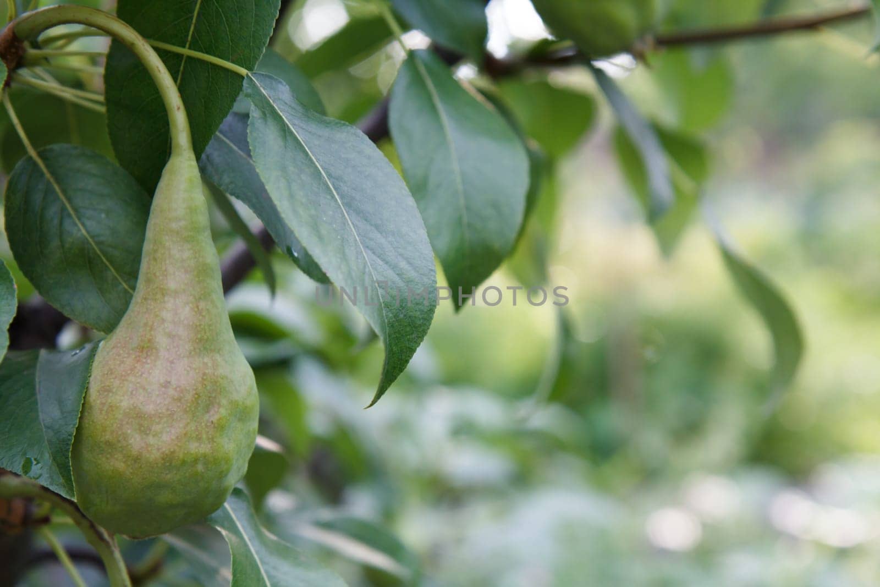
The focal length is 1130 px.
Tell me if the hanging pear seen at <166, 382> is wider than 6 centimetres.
no
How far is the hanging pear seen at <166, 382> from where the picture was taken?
Approximately 28.2 centimetres.
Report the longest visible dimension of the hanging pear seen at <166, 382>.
Approximately 9.8 centimetres.
